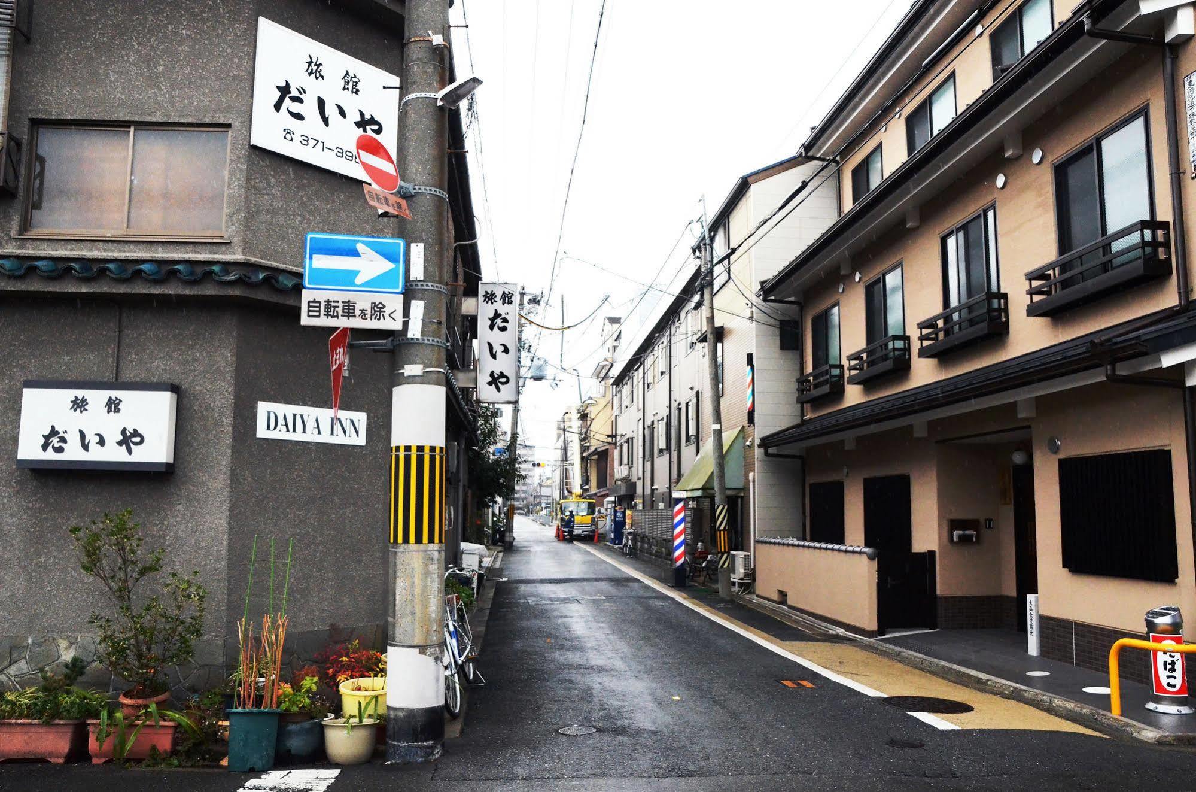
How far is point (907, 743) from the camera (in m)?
7.938
